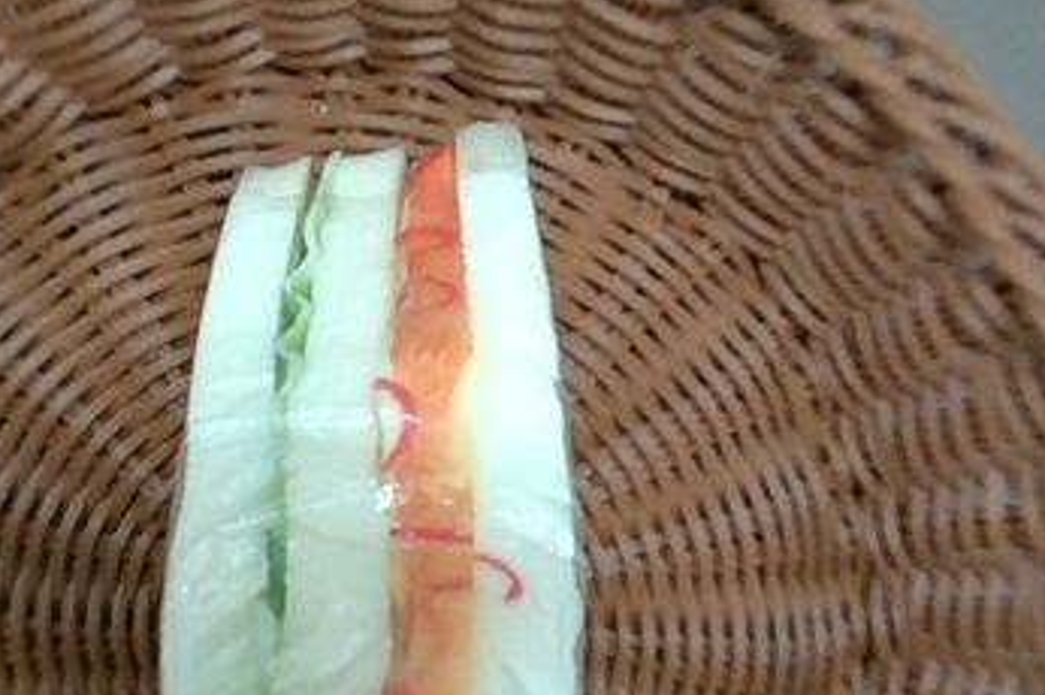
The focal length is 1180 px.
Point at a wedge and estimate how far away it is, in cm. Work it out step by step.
Location: (366, 623)
Edges: (161, 628), (581, 628)
Span in pixels = 581 - 161 = 420 px
Real span ≈ 4.9 cm
Distance from the camera = focal length · real span / span in pixels = 1180 · 4.9 / 420 = 13.8 cm
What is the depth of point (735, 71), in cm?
20.8
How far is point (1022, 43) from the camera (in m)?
0.258
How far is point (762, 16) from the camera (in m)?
0.198
